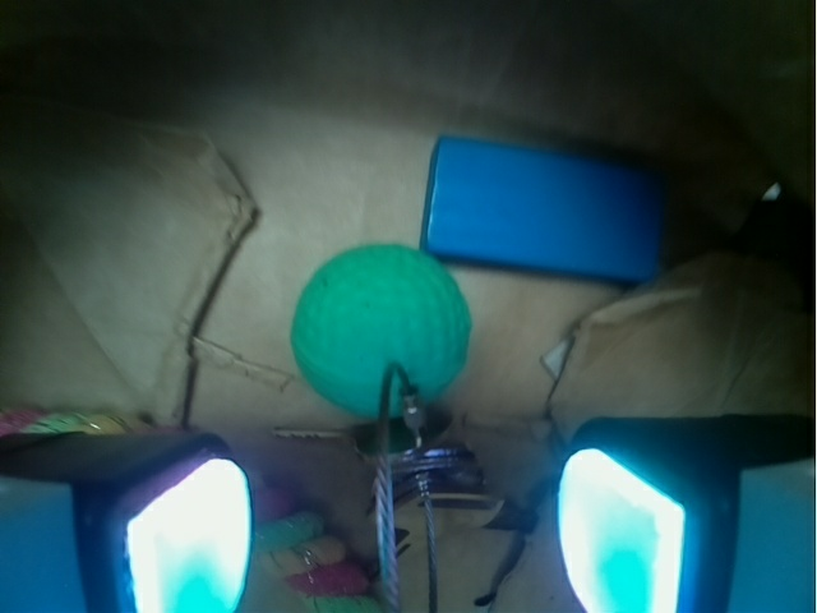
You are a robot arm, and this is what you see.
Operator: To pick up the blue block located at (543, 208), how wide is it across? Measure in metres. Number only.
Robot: 0.03
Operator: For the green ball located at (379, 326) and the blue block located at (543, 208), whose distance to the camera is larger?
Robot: blue block
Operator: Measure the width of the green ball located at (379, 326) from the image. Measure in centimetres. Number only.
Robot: 4
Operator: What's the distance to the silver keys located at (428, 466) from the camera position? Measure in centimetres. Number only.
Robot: 9
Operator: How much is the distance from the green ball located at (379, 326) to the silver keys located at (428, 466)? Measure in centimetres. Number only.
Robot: 3
